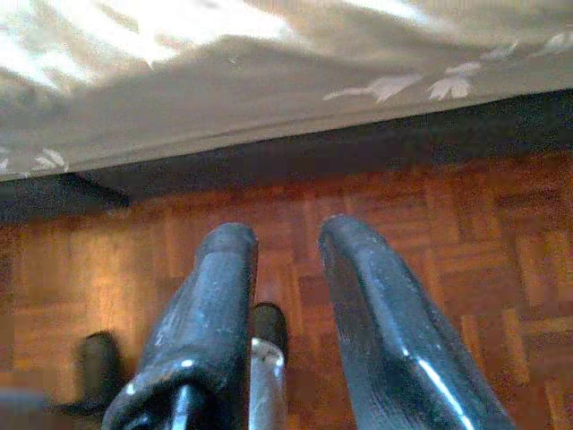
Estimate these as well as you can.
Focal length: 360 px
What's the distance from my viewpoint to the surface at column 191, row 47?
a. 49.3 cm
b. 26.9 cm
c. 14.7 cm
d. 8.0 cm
b.
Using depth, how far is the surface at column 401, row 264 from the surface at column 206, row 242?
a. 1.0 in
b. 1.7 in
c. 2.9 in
b.
